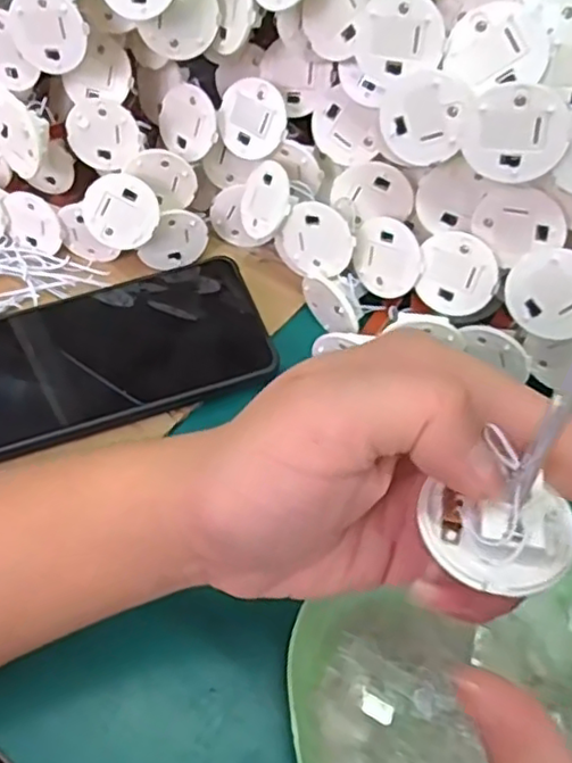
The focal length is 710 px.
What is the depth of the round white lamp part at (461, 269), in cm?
32.8
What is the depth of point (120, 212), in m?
0.36
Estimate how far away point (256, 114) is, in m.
0.36
